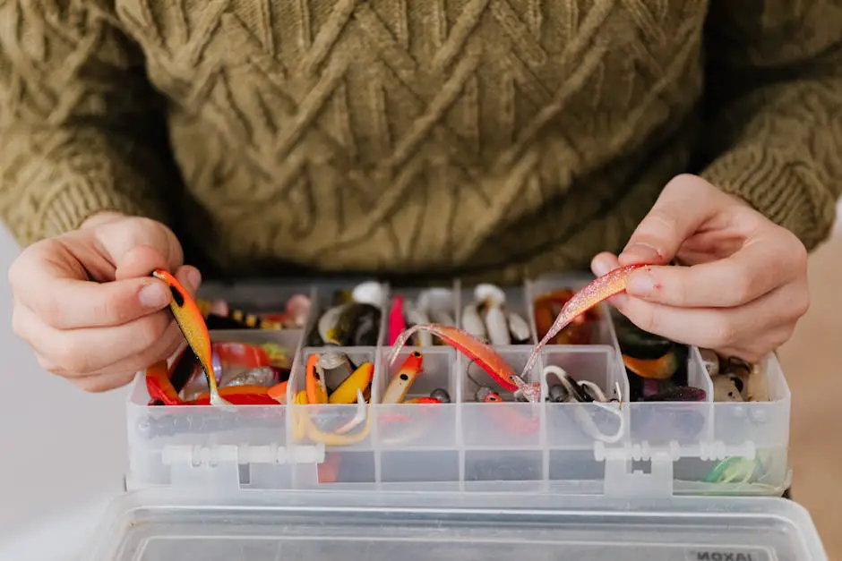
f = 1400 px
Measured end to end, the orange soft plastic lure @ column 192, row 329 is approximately 0.076 m.
